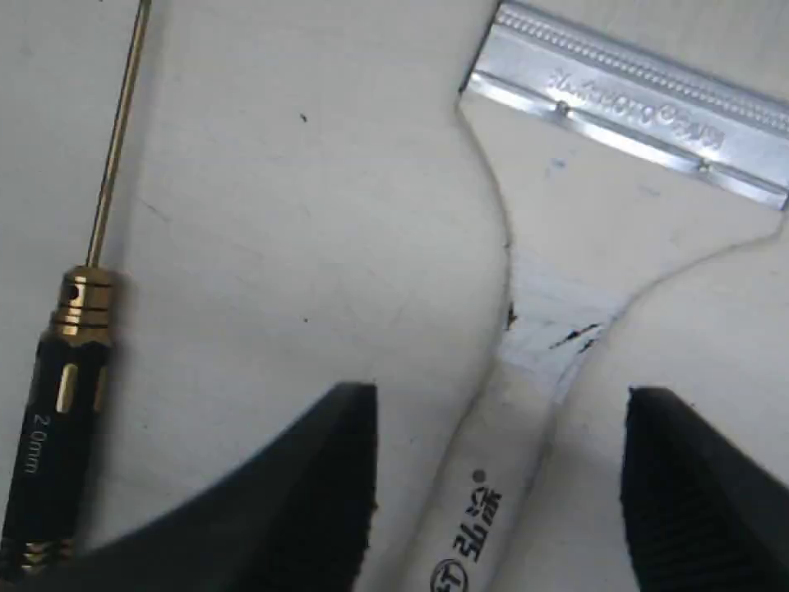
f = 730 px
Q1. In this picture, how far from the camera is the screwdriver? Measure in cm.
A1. 18.8

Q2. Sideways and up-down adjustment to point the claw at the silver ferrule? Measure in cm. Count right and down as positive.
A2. 3.9, -3.4

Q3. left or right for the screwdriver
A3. left

